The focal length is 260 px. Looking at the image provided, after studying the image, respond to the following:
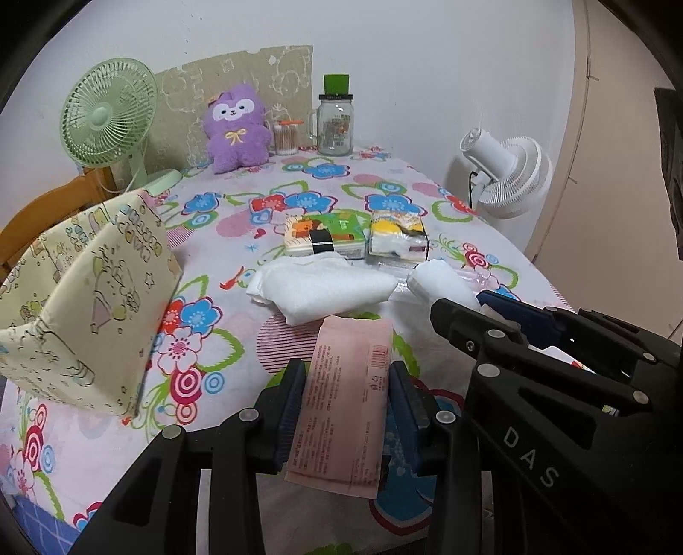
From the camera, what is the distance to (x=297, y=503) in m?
0.105

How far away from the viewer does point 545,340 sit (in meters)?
0.100

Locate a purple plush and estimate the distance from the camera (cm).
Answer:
(239, 128), 41.6 cm

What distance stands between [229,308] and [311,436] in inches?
5.29

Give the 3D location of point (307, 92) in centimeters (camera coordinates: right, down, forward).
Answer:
(-8.8, -50.6, 49.3)

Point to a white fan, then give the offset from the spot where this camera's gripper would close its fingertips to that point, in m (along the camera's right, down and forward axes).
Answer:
(508, 170), offset (0.462, -0.395, 0.439)

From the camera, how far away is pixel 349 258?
0.232 metres

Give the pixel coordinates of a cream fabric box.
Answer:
(86, 299)

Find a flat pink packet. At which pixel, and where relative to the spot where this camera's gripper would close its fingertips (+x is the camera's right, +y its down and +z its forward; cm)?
(342, 405), offset (-0.1, 1.2, -2.1)

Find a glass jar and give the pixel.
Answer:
(335, 124)

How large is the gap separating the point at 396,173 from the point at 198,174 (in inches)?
16.57

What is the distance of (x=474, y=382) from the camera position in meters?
0.066

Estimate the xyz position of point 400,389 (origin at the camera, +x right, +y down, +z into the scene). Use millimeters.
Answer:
(22, 35, 96)

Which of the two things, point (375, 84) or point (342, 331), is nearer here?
point (342, 331)

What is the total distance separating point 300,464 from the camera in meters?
0.095

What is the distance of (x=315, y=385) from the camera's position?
0.381ft

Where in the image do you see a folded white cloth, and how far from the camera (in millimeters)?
[320, 287], 163 millimeters

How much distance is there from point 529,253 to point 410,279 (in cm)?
131.7

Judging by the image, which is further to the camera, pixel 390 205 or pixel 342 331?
pixel 390 205

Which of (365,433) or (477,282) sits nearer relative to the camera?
(365,433)

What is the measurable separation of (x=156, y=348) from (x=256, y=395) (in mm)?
98

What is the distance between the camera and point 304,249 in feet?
0.725

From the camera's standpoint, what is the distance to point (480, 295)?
140 mm
